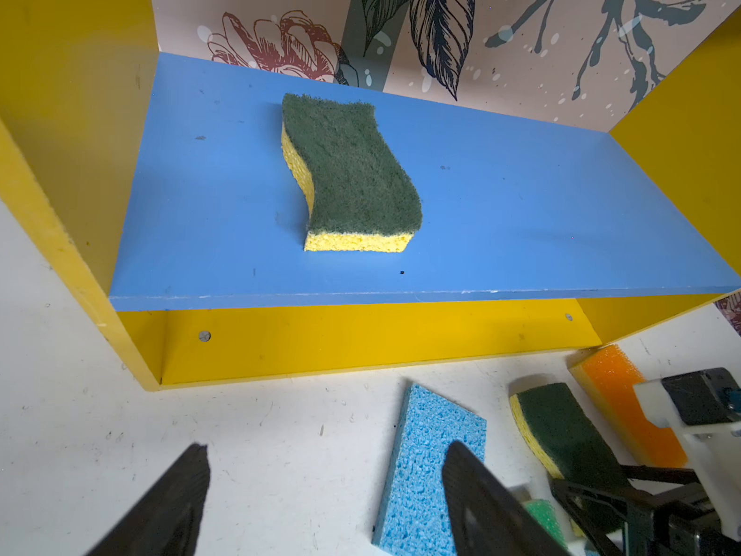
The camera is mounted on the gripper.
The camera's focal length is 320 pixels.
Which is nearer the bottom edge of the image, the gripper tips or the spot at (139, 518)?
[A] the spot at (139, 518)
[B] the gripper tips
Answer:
A
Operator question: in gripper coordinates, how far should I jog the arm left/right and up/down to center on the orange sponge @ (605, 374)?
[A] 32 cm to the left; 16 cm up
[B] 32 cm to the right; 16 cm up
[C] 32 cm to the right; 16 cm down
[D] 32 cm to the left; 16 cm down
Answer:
C
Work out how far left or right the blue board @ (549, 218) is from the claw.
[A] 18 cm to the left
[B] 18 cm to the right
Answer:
B
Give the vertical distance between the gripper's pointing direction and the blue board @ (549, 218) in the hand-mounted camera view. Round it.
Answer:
1 cm up
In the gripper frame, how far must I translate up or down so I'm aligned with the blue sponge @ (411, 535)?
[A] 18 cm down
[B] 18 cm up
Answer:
A
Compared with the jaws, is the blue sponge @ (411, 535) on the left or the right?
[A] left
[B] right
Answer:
B
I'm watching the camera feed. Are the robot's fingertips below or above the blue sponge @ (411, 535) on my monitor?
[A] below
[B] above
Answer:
B
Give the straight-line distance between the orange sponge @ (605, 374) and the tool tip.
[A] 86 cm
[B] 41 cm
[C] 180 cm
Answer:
B
